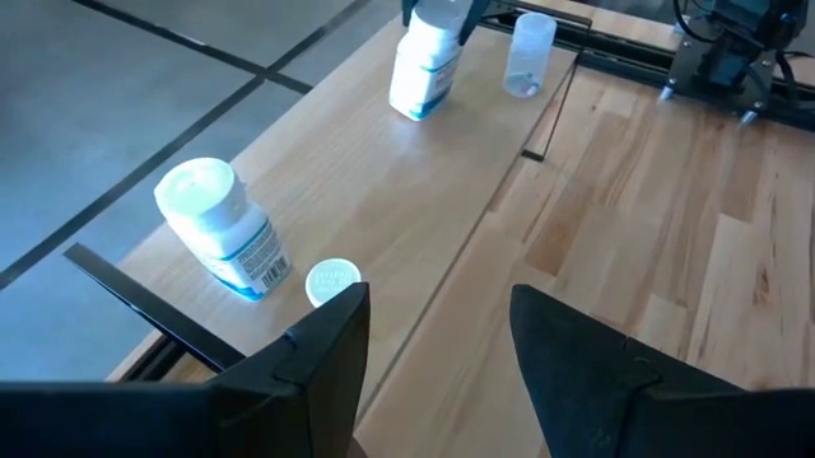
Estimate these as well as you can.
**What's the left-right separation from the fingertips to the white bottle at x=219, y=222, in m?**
Roughly 0.104 m left.

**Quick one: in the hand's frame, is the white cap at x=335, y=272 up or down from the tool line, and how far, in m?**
Go 0.029 m down.

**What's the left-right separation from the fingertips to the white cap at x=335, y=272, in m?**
Roughly 0.046 m left.

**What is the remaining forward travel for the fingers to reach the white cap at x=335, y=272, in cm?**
8.1 cm in the pointing direction.

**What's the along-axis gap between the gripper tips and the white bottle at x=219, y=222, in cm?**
9.4 cm from the fingertips.

